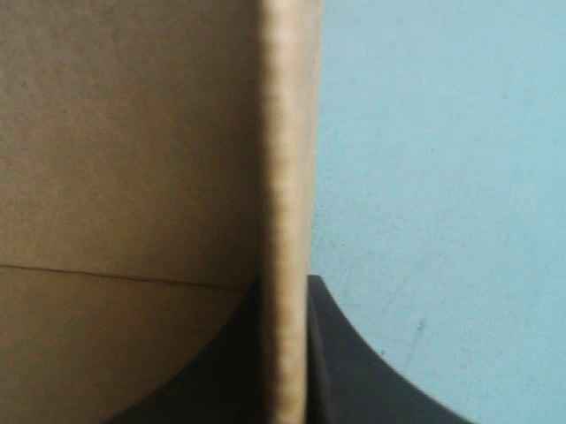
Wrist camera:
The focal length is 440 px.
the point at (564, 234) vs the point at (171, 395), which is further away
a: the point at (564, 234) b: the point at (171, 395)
a
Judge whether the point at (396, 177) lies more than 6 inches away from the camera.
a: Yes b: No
a
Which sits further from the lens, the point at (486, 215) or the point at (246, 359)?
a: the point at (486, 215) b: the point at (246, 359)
a
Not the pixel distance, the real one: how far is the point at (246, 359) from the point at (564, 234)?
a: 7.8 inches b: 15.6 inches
b
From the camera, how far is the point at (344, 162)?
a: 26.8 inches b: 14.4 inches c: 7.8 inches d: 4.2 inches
b
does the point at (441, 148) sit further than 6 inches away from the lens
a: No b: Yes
b
